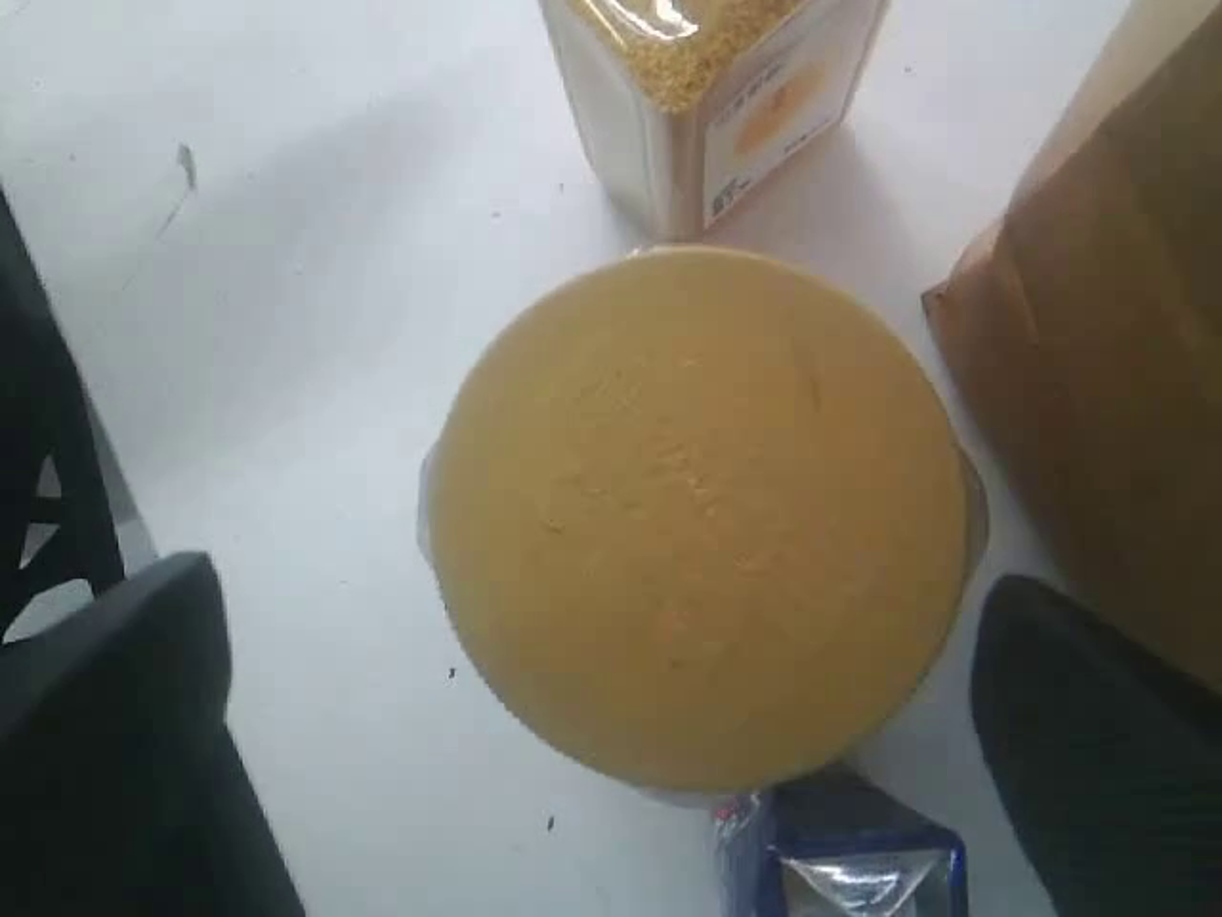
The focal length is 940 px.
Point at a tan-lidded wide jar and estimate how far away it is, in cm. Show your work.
Position in the image: (699, 514)
Edges: (538, 302), (861, 738)
Apparent size = √((861 - 538)² + (738 - 302)²) = 543 px
Real size ≈ 8.7 cm
Distance = focal length × real size / apparent size = 940 × 8.7 / 543 = 15.1 cm
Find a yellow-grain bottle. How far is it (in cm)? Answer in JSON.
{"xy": [715, 86], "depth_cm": 20.9}
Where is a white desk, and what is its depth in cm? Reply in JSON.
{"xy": [289, 289], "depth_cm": 34.1}
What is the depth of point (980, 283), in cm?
26.5
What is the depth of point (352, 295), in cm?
33.8
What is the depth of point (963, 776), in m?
0.292
